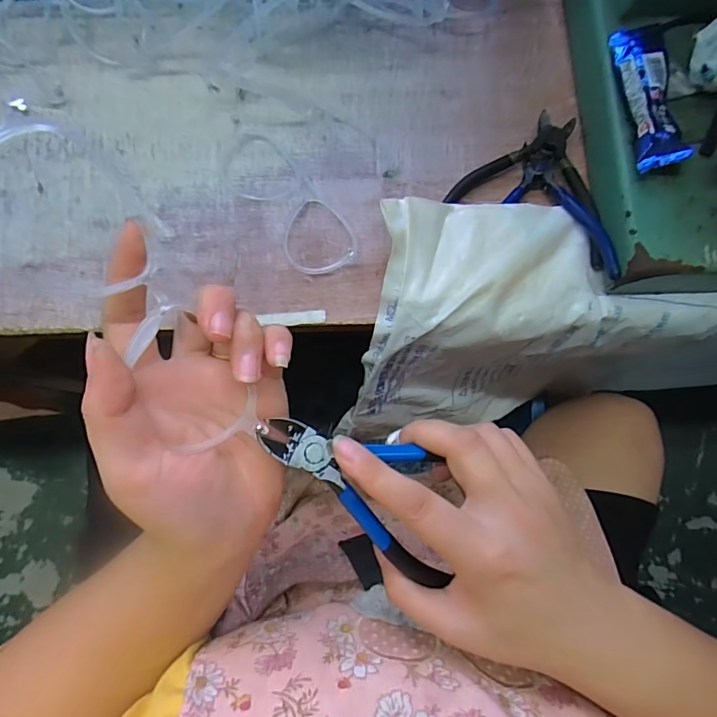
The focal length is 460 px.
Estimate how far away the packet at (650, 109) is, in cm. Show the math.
Opposite edges: (635, 28), (667, 168)
Actual size ≈ 9.7 cm
Size in the image = sqrt((667 - 635)^2 + (168 - 28)^2) = 144 px
Distance from the camera = focal length * actual size / size in the image = 460 * 9.7 / 144 = 31.0 cm
